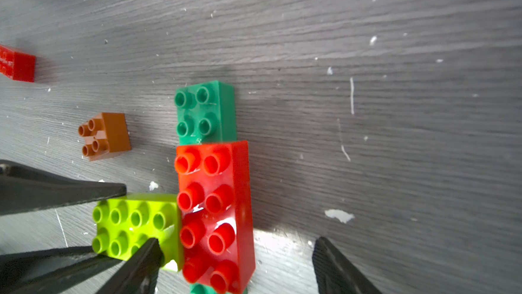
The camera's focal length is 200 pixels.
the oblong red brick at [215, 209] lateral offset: left 1.2 centimetres
